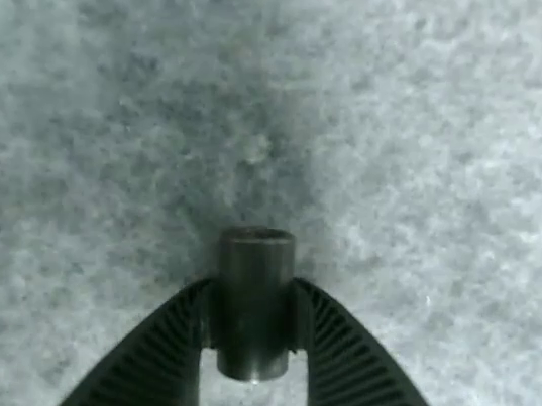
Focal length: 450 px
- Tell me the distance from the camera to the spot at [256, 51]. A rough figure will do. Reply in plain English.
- 12 cm from the camera.
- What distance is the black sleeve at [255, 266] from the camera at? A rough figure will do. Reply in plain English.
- Approximately 11 cm.
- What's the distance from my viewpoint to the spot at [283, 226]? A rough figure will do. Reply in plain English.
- I'd estimate 13 cm.
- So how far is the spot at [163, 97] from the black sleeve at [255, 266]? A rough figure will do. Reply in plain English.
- I'd say 5 cm.
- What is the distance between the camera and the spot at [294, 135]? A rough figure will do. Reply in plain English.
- Depth: 13 cm.
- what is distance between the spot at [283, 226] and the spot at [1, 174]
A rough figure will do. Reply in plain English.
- 8 cm or so.
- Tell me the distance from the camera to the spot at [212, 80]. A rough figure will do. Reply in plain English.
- Approximately 12 cm.
